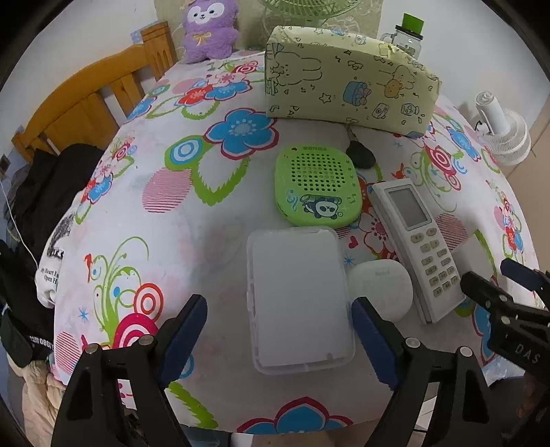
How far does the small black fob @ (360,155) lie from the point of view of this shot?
About 19.1 cm.

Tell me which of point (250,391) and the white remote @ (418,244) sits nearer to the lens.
Point (250,391).

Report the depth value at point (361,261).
About 15.1 cm.

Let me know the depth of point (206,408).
About 10.6 cm.

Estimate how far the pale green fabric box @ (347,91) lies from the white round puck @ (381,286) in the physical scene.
About 19.3 cm.

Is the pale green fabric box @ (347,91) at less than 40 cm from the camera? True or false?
True.

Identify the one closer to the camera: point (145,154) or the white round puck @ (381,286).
The white round puck @ (381,286).

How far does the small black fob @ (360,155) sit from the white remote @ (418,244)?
About 10.8 cm.

